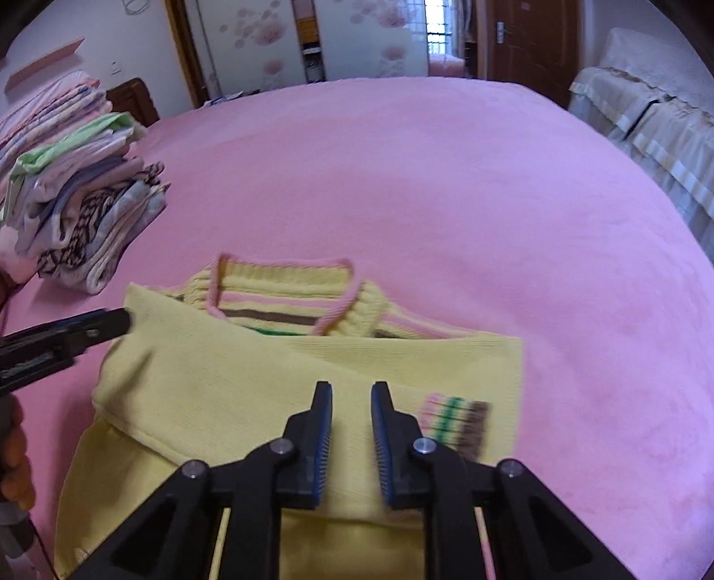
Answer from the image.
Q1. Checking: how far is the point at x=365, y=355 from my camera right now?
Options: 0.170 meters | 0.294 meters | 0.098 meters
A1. 0.170 meters

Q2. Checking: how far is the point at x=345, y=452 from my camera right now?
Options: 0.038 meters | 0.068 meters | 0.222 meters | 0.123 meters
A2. 0.123 meters

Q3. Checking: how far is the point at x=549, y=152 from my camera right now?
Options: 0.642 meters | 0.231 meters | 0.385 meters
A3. 0.385 meters

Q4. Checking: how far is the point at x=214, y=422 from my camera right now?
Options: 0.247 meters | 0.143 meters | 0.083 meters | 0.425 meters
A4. 0.143 meters

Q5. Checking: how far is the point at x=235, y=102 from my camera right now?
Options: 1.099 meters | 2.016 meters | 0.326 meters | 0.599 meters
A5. 1.099 meters

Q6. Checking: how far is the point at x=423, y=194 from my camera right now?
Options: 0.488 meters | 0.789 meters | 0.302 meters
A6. 0.302 meters

